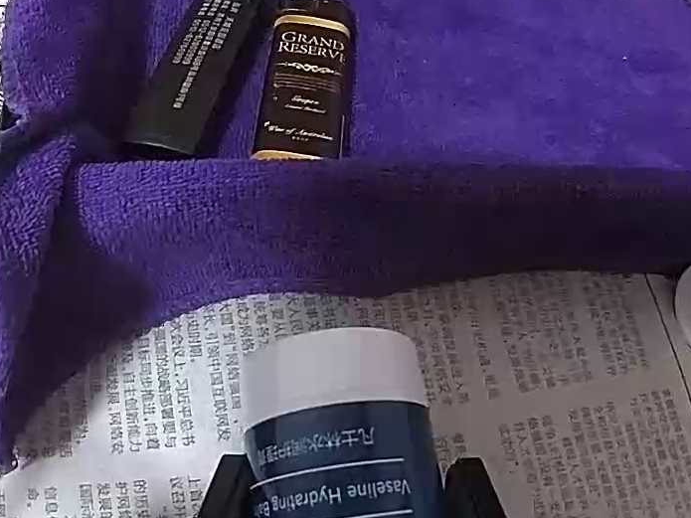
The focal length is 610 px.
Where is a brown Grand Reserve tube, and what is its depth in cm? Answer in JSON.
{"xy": [301, 101], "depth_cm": 15.3}
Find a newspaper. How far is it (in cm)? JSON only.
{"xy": [567, 380], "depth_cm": 14.8}
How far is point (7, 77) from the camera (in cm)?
11.4
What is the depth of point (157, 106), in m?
0.145
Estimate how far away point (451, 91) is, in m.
0.178
